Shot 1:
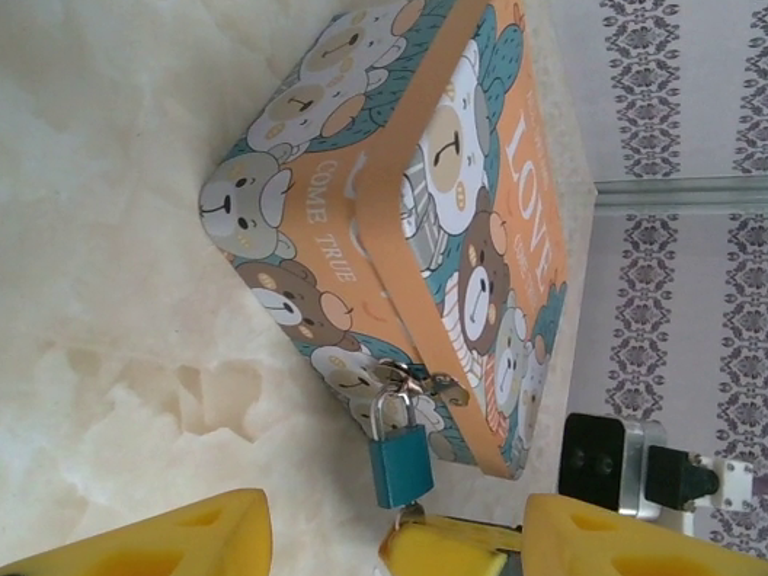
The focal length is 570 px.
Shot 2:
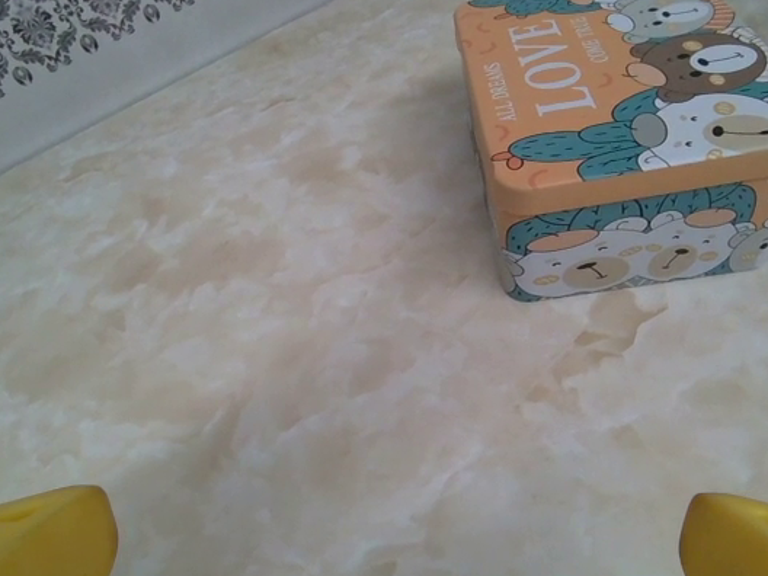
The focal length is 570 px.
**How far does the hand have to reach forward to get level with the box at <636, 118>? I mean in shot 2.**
about 7.0 inches

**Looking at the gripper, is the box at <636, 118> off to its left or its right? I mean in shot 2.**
right

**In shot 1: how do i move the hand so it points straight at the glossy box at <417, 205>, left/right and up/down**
right by 0.2 inches, up by 1.2 inches

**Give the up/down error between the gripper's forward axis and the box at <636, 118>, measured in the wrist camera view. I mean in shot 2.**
up by 1.6 inches

